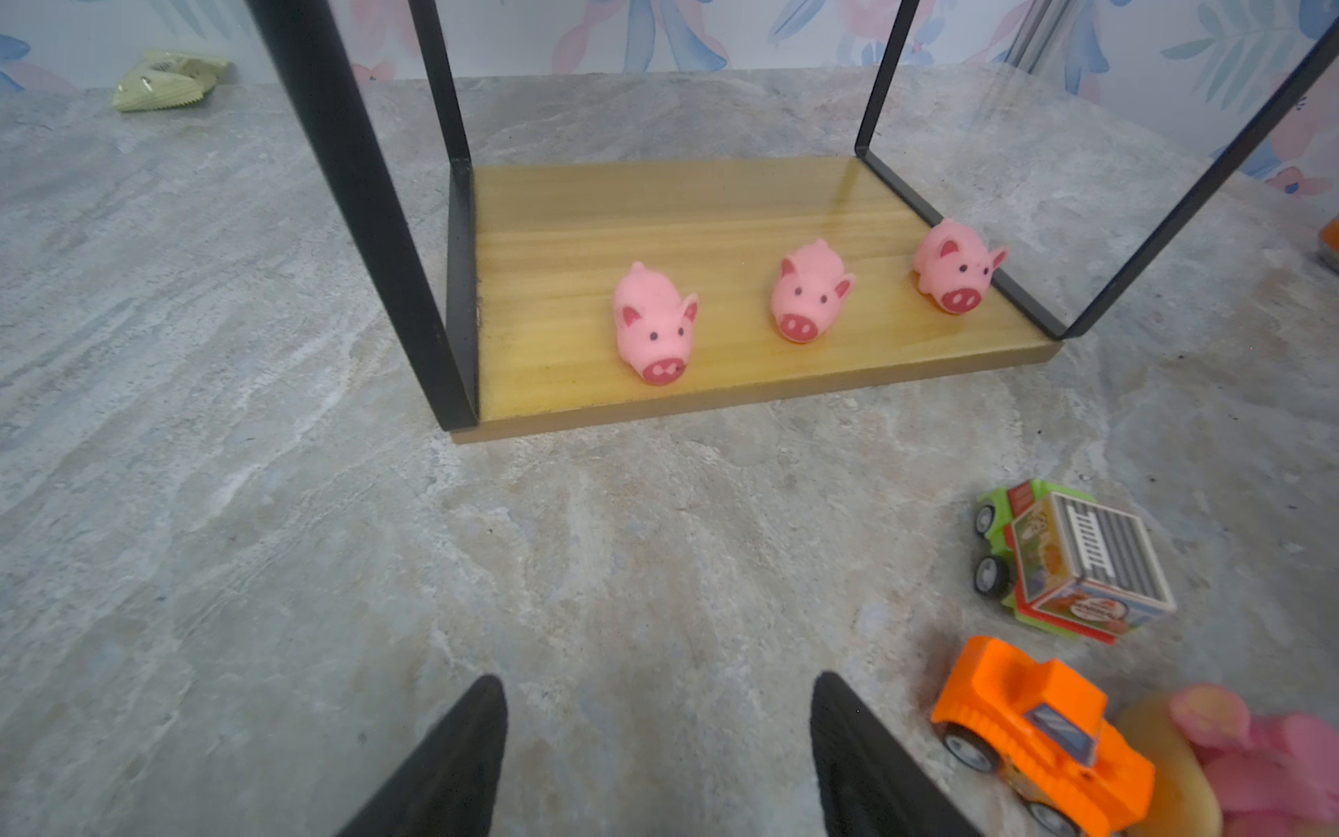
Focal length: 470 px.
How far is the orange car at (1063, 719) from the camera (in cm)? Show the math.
True size ≈ 3.2 cm
Edges: (1011, 784), (1092, 684)
Size in pixels = √((1092 - 1011)² + (784 - 684)²) = 129 px
Distance = focal length · true size / size in pixels = 470 · 3.2 / 129 = 11.7 cm
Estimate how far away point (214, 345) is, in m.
0.205
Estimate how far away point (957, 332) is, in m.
0.232
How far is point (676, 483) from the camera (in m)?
0.181
